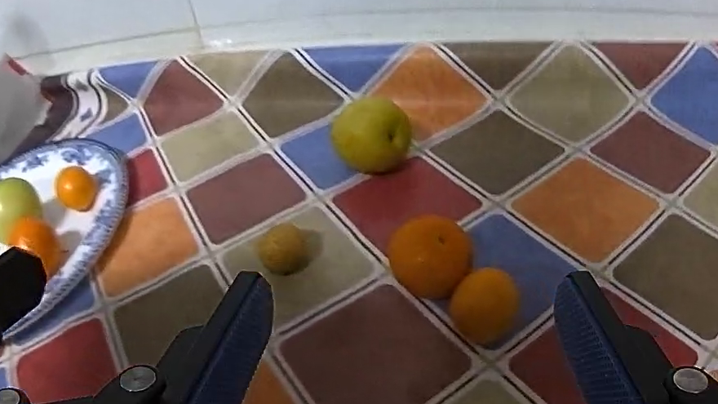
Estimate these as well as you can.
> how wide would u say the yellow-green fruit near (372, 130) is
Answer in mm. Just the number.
49
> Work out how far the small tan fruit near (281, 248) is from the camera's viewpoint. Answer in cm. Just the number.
25.2
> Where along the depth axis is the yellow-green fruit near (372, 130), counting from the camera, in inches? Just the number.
11.8
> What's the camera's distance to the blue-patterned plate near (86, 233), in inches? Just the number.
11.1
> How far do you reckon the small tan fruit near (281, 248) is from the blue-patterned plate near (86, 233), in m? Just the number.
0.154
